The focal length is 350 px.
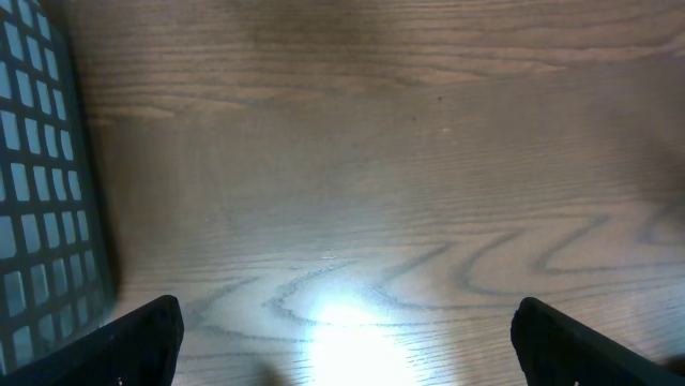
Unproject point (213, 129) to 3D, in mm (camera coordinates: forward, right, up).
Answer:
(368, -140, 69)

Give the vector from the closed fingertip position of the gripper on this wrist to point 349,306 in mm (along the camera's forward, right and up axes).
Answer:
(287, 6, -89)

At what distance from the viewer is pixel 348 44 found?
38.1 centimetres

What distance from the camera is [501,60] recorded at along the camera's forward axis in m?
0.398

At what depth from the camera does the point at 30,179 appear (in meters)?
0.249

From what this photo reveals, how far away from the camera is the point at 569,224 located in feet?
1.333

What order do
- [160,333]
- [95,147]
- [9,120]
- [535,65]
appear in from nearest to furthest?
[160,333] < [9,120] < [95,147] < [535,65]

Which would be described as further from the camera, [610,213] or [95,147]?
[610,213]

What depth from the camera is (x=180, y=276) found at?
366 mm

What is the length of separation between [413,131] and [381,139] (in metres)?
0.038

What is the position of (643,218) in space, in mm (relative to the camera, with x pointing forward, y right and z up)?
(415, 360, -29)

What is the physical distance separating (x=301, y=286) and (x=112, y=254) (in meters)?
0.199

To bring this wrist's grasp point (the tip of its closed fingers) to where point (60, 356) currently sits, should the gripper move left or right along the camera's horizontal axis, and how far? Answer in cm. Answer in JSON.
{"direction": "left", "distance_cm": 5.1}

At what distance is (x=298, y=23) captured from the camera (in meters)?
0.376

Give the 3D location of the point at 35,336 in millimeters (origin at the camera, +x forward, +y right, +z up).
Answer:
(226, -203, -93)

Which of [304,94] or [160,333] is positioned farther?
[304,94]

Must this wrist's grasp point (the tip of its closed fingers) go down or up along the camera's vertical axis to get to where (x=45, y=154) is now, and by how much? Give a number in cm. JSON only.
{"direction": "up", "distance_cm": 6.5}

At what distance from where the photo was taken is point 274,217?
1.229 feet

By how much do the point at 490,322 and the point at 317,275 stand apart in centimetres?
20.7

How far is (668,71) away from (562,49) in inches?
5.44

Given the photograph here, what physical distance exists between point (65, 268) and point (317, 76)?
0.288 metres

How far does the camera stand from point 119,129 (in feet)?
1.181

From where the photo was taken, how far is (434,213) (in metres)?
0.391

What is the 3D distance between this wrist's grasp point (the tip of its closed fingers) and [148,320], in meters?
0.048

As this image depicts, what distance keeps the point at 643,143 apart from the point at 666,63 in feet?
0.329

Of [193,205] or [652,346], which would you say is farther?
[652,346]

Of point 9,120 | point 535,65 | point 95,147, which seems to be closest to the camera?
point 9,120
